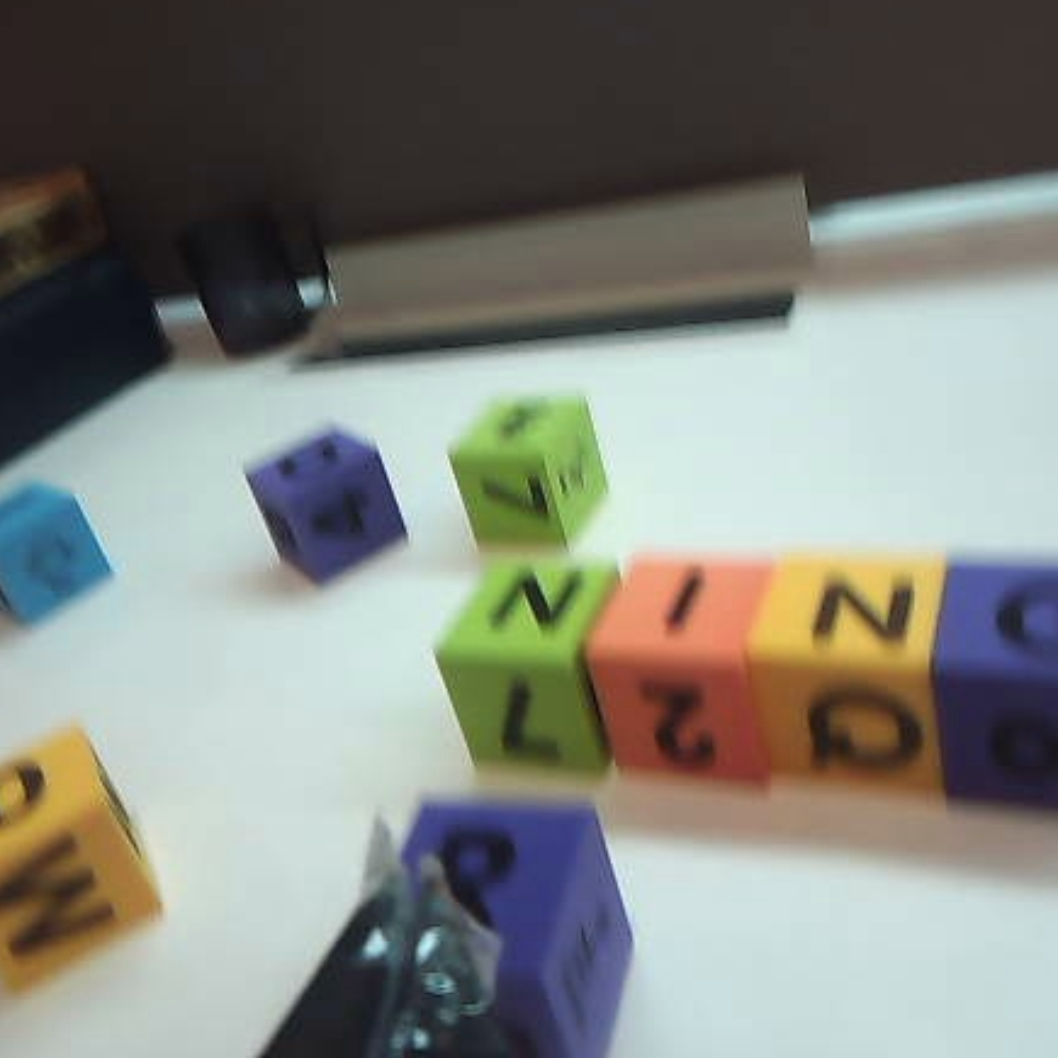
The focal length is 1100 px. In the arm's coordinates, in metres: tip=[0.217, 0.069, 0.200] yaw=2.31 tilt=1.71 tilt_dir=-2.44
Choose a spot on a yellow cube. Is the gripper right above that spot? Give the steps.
Yellow cube: pixel (47, 876)
Spot straight below the gripper: below the picture
Gap right in the picture ≈ -0.179 m
Gap up in the picture ≈ 0.193 m
Picture right, in the arm's axes = (cos(yaw), sin(yaw)) = (cos(2.31), sin(2.31)) = (-0.674, 0.739)
Picture up, in the arm's axes = (-sin(yaw), cos(yaw)) = (-0.739, -0.674)
Move = gap right * picture right + gap up * picture up = -0.179 * (-0.674, 0.739) + 0.193 * (-0.739, -0.674) = (-0.022, -0.262) m
New position = tip + move = (0.217, 0.069) + (-0.022, -0.262) = (0.195, -0.193) m
Distance to move = sqrt((-0.022)^2 + (-0.262)^2) = 0.263 m
Lined up (within 0.02 m)? 0.263 >= 0.02, so no
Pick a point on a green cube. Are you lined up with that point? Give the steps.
Green cube: pixel (529, 468)
Spot straight below the gripper: below the picture
Gap right in the picture ≈ -0.019 m
Gap up in the picture ≈ 0.372 m
Picture right, in the arm's axes = (cos(yaw), sin(yaw)) = (cos(2.31), sin(2.31)) = (-0.674, 0.739)
Picture up, in the arm's axes = (-sin(yaw), cos(yaw)) = (-0.739, -0.674)
Move = gap right * picture right + gap up * picture up = -0.019 * (-0.674, 0.739) + 0.372 * (-0.739, -0.674) = (-0.262, -0.265) m
New position = tip + move = (0.217, 0.069) + (-0.262, -0.265) = (-0.045, -0.196) m
Distance to move = sqrt((-0.262)^2 + (-0.265)^2) = 0.373 m
Lined up (within 0.02 m)? 0.373 >= 0.02, so no
